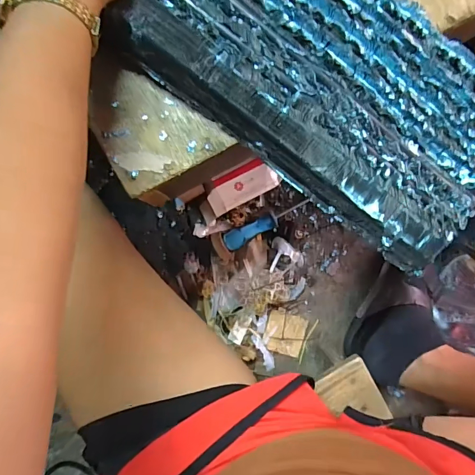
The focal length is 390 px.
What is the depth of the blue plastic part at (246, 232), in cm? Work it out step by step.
Edge pixels: (224, 245), (276, 219)
Real size: about 9.4 cm
Size in pixels = sqrt((276 - 224)^2 + (245 - 219)^2) = 58 px
Depth = focal length * real size / size in pixels = 390 * 9.4 / 58 = 63.2 cm
